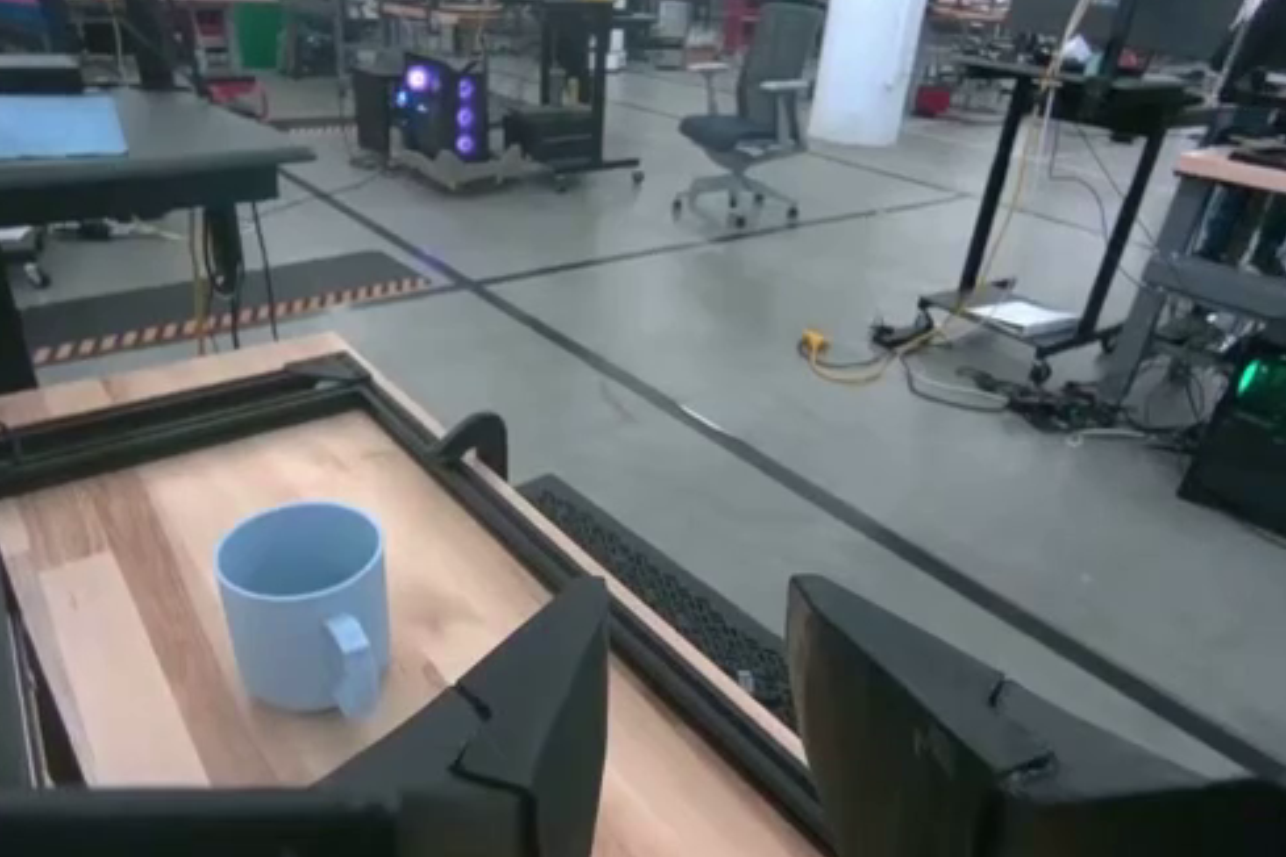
**Question:** Determine the physical width of the light blue mug.
**Answer:** 7.9 centimeters.

**Question:** Let me know the depth of the light blue mug.
**Answer:** 41.4 centimeters.

**Question:** How much does the light blue mug measure along its longest side?
**Answer:** 11.3 centimeters.

